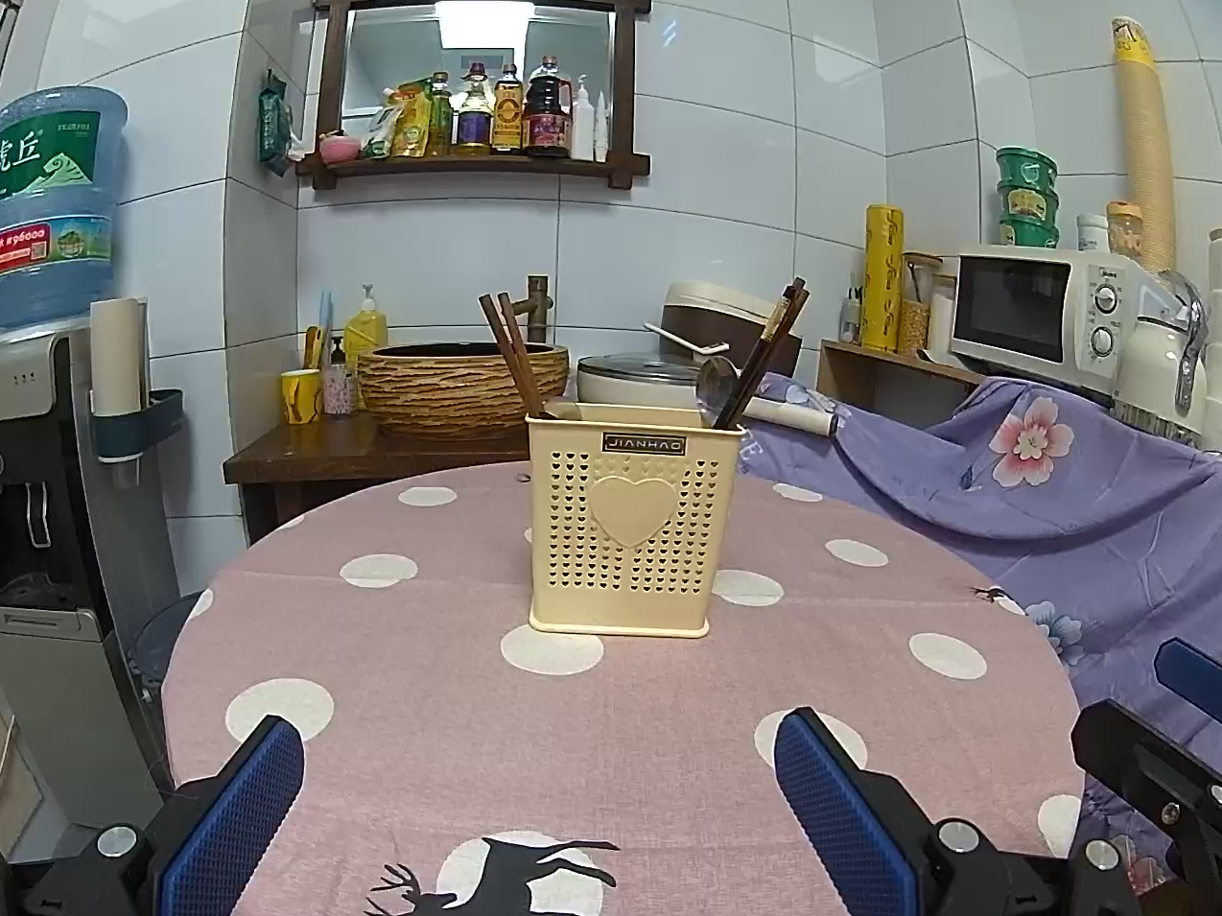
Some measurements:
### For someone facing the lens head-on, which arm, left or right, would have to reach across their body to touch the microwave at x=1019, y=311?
right

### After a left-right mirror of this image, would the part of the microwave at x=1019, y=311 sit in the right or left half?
left

